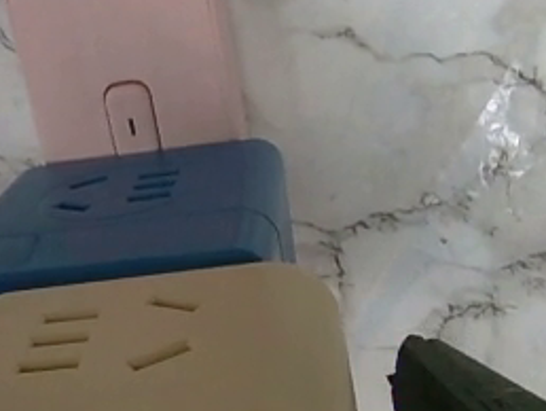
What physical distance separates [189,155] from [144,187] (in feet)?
0.057

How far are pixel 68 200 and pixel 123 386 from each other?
73 millimetres

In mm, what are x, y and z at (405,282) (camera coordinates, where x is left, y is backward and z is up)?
(-34, -217, -20)

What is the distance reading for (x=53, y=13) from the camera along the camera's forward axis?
171mm

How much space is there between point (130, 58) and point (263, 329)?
91mm

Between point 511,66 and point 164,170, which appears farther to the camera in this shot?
point 511,66

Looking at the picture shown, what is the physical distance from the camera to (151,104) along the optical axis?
176 millimetres

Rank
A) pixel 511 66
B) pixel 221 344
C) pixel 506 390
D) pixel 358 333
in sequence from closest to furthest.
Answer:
pixel 221 344 → pixel 506 390 → pixel 511 66 → pixel 358 333

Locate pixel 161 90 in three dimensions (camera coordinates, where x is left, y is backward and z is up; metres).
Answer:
(0.024, -0.175, 0.024)

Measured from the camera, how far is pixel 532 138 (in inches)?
7.99

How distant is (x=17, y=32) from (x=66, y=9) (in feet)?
0.040

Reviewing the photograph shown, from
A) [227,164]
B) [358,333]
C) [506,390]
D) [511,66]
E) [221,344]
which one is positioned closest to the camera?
[221,344]

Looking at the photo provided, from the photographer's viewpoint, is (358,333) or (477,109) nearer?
(477,109)

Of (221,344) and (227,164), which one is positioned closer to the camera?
(221,344)

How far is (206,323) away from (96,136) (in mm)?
88

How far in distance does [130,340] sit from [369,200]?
0.120 m

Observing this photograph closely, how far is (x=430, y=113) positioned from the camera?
0.662 feet

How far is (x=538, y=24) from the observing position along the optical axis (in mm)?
194

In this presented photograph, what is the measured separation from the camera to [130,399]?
0.283 ft

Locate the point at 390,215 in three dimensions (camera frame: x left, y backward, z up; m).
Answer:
(-0.029, -0.211, -0.003)

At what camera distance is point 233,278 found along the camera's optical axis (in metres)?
0.114

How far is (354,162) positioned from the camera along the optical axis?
207 millimetres

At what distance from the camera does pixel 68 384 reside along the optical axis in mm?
91
